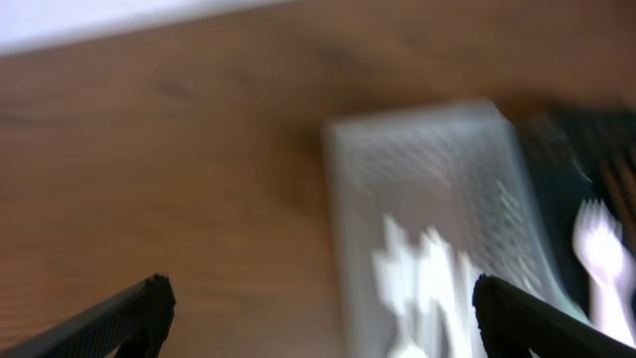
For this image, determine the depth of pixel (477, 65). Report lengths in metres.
0.352

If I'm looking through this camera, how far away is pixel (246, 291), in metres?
0.298

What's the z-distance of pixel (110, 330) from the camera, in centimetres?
7.0

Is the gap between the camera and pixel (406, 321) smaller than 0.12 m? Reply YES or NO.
NO.

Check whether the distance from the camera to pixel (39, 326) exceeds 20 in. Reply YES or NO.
NO.

